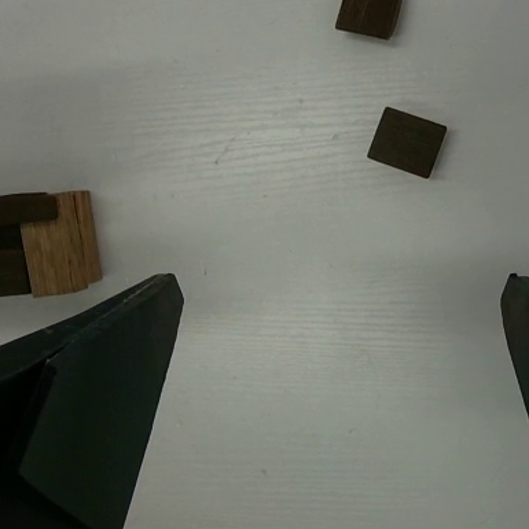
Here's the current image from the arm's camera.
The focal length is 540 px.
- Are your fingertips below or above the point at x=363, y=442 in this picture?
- Above
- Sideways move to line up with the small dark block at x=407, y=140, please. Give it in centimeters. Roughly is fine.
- Right 4 cm
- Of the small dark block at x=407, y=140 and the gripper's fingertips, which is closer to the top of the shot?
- The small dark block at x=407, y=140
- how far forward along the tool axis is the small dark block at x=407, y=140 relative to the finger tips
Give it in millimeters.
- 136 mm
